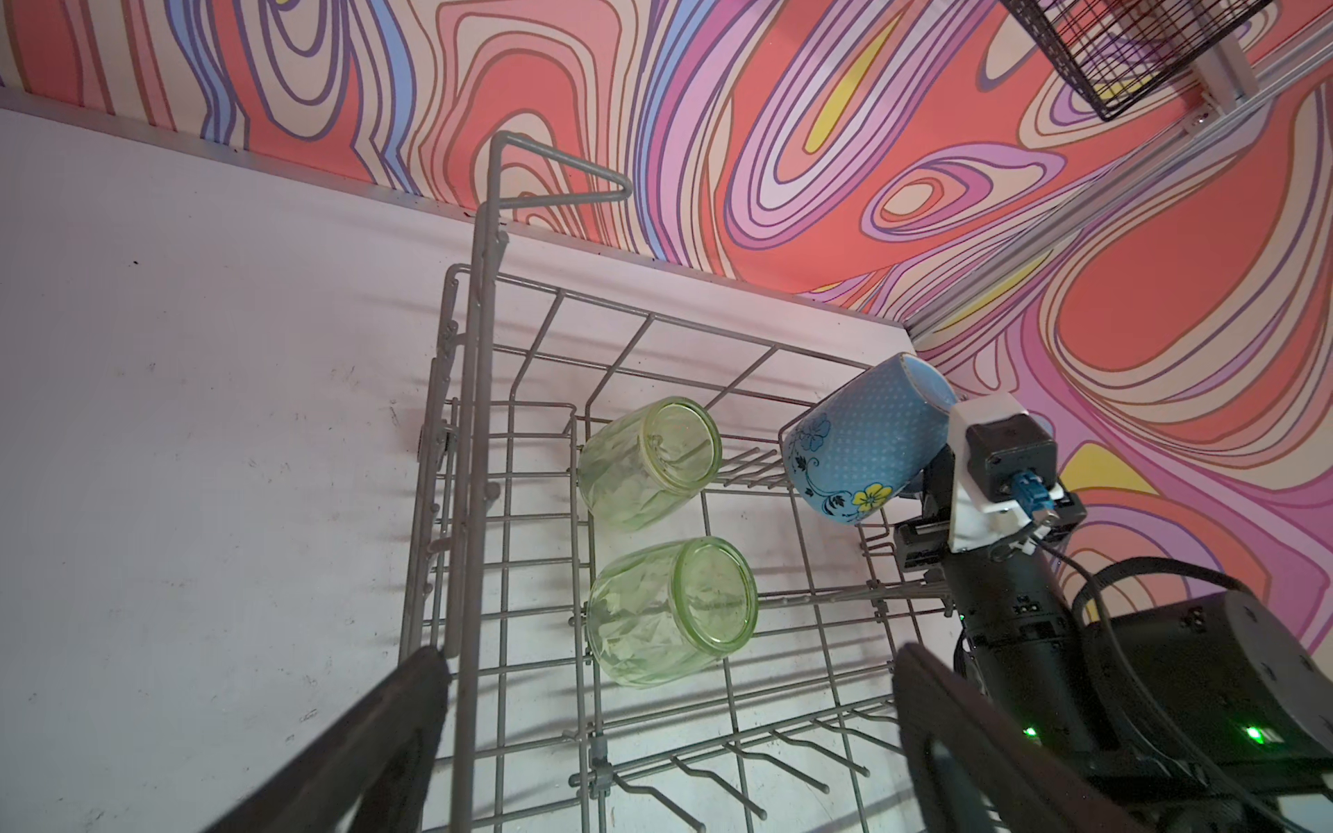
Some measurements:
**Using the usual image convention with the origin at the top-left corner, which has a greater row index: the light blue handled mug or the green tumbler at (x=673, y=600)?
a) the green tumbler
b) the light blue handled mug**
a

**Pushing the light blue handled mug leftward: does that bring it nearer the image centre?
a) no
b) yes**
b

